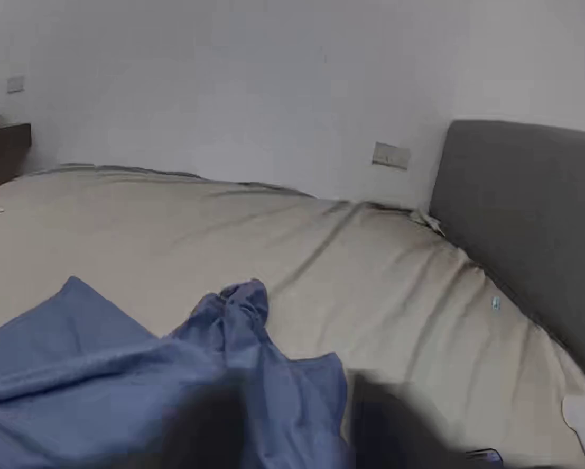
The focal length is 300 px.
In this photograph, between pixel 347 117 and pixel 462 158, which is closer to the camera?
pixel 462 158

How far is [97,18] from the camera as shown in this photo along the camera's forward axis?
1.083 meters

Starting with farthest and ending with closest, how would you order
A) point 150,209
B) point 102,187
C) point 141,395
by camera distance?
point 102,187
point 150,209
point 141,395

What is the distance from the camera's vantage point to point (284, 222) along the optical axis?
98.6cm

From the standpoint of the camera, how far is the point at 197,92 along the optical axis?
1255mm

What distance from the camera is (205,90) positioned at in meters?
1.255

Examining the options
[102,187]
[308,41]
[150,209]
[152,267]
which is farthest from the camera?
[308,41]

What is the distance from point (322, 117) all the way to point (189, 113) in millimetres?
613

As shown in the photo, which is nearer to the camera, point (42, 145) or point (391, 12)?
point (391, 12)

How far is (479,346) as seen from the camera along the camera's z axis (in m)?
0.485

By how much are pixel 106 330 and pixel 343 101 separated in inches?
49.57

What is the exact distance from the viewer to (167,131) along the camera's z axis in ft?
4.335

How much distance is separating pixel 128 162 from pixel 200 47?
667mm

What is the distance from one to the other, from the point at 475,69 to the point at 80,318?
68.02 inches

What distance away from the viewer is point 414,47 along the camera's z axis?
1.150 meters

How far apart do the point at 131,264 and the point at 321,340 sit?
1.377 feet

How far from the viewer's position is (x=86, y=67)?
3.879ft

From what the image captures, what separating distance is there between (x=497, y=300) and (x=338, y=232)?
0.527 m

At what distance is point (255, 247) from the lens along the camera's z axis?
76.4 centimetres

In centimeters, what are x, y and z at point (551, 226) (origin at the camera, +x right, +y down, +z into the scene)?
(66.4, -3.0, 58.5)

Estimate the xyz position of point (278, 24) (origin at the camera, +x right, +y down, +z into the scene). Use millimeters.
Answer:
(-66, -939, 1141)

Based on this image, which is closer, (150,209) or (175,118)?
(150,209)

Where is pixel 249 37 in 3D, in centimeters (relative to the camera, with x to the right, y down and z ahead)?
(-19.6, -88.4, 116.5)
